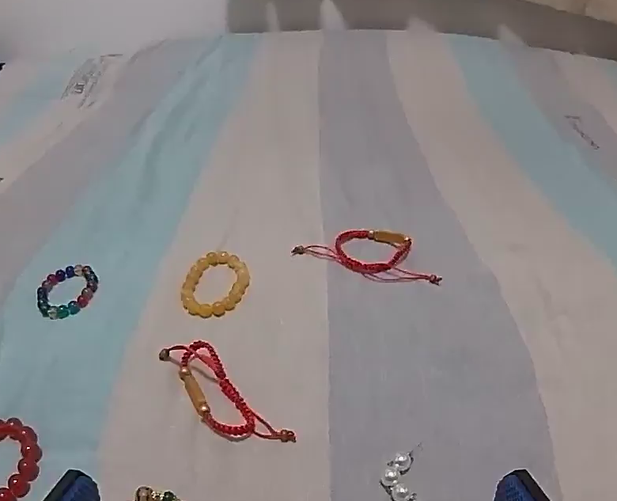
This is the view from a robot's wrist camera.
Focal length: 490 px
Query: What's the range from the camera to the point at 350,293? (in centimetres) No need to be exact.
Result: Looks like 39 cm.
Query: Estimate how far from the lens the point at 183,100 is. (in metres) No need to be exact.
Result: I'd estimate 0.85 m.
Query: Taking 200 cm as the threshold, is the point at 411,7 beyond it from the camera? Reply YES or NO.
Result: NO
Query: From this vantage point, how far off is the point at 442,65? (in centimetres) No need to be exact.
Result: It's about 98 cm away.
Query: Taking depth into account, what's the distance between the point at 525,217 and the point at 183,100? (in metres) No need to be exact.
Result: I get 0.62 m.
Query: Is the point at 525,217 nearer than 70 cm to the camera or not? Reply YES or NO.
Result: YES
